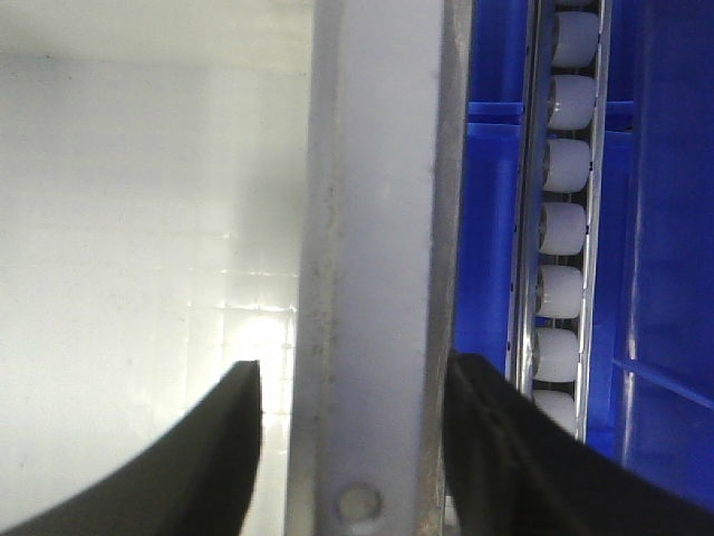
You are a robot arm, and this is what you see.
Q: Which object, pixel 355,490 or pixel 648,332, has more distance to the camera?
A: Pixel 648,332 is more distant.
Q: So how far away from us is pixel 634,231 in this picture? Give it in centimetres. A rough figure will do.
A: 28 cm.
Q: I want to know how far pixel 354,319 is from the camera. Give it in centimetres. A rough figure will do.
A: That's 9 cm.
Q: What's the depth of pixel 157,467 in this frame? Give it in centimetres. A rough figure will do.
A: Roughly 8 cm.
Q: i need the depth for pixel 68,102
Give it in centimetres. A rough figure will do.
A: It's 29 cm away.
Q: How far from the camera would you say pixel 438,316 is? Give it in centimetres. A rough figure will do.
A: I'd say 9 cm.
